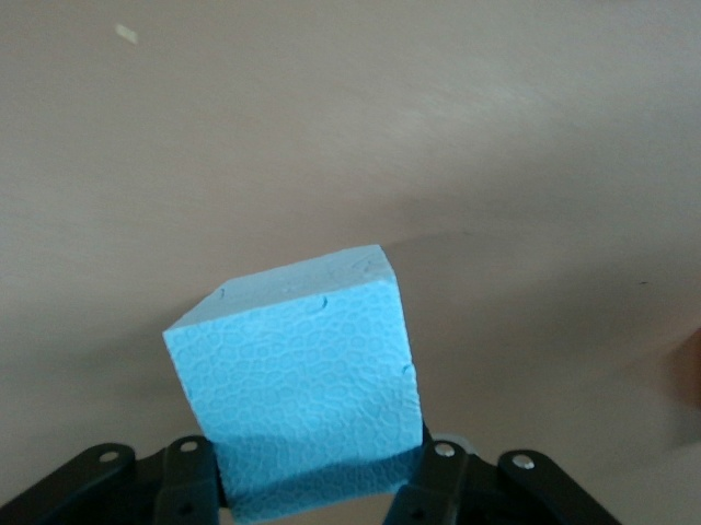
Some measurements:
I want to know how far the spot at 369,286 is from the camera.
The distance from the camera to the spot at 369,286 is 118 millimeters.
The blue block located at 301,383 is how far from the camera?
The distance from the camera to the blue block located at 301,383 is 122 millimeters.
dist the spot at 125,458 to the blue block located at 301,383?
The actual distance between the spot at 125,458 and the blue block located at 301,383 is close to 48 millimeters.
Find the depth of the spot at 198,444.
The camera is separated from the spot at 198,444 by 116 millimeters.
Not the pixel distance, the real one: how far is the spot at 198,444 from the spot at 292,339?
In the real scene, the spot at 198,444 and the spot at 292,339 are separated by 38 millimeters, point to point.
